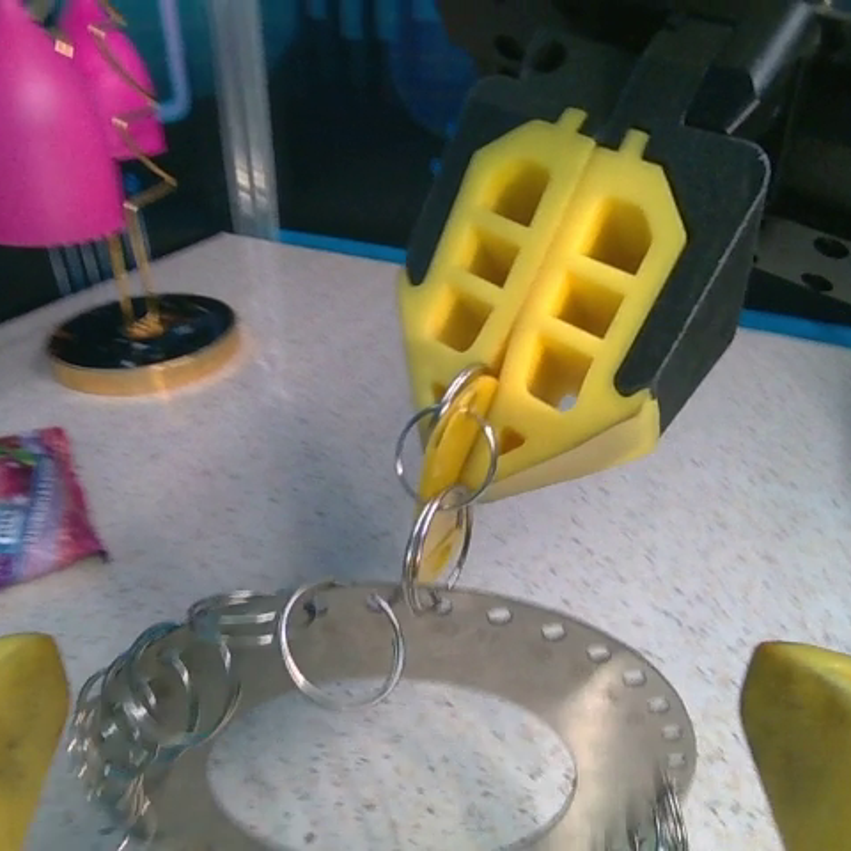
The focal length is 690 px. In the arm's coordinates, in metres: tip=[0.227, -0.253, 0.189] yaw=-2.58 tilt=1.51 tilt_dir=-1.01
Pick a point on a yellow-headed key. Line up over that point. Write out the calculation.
Yellow-headed key: pixel (445, 458)
Going straight down, the gripper lands: below the picture
Error right in the picture ≈ 0.008 m
Error up in the picture ≈ 0.039 m
Picture right, in the arm's axes = (cos(yaw), sin(yaw)) = (cos(-2.58), sin(-2.58)) = (-0.846, -0.533)
Picture up, in the arm's axes = (-sin(yaw), cos(yaw)) = (0.533, -0.846)
Move = error right · picture right + error up · picture up = 0.008 · (-0.846, -0.533) + 0.039 · (0.533, -0.846) = (0.014, -0.037) m
Target = tip + move = (0.227, -0.253) + (0.014, -0.037) = (0.241, -0.290) m
Distance to move = √(0.014² + (-0.037)²) = 0.040 m
Lined up to begin with (within 0.02 m)? 0.040 ≥ 0.02, so no
